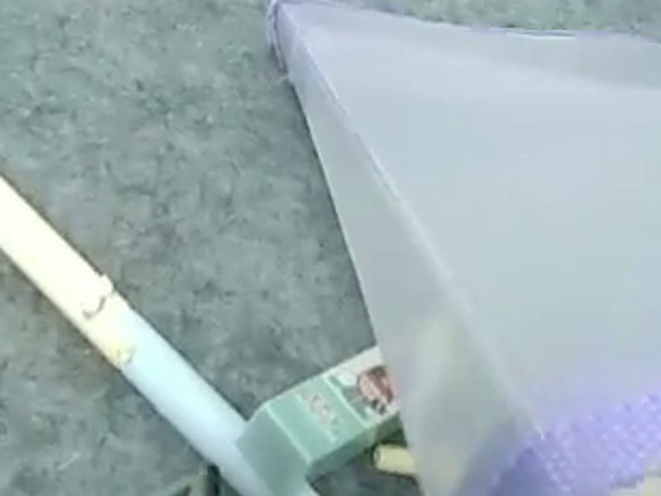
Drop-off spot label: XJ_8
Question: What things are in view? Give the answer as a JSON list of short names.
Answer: ["translucent sheer fabric with purple edging", "pale green box with a printed picture", "yellow and pale blue pole", "small pale yellow stick end", "mottled grey surface"]

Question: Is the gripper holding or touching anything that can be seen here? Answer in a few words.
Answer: Nothing that can be clearly seen

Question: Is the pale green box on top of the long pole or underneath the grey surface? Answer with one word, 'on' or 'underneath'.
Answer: on

Question: Please compute the straight-line distance between the spot at <313, 424> and the point at <655, 41>. Measure in mm. Number only.
Answer: 224

Question: Identify the one closer to the camera: the point at <101, 182> or the point at <39, 452>.
Answer: point at <39, 452>

Question: Which would the camera see as farther away: the point at <300, 43> or the spot at <313, 424>?
Answer: point at <300, 43>

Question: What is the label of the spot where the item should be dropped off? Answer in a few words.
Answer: XJ_8

